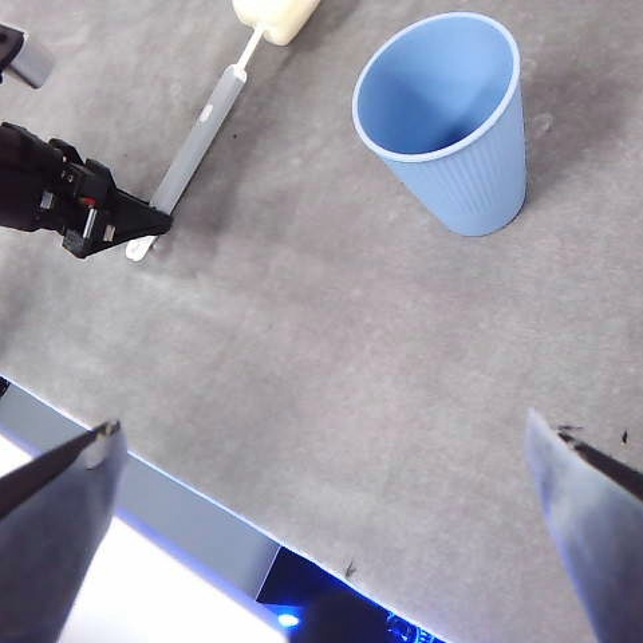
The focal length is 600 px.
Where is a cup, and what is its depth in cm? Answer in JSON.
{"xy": [437, 101], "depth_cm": 34.9}
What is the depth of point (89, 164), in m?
0.42
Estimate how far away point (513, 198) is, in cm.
34.6
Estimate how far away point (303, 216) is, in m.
0.44
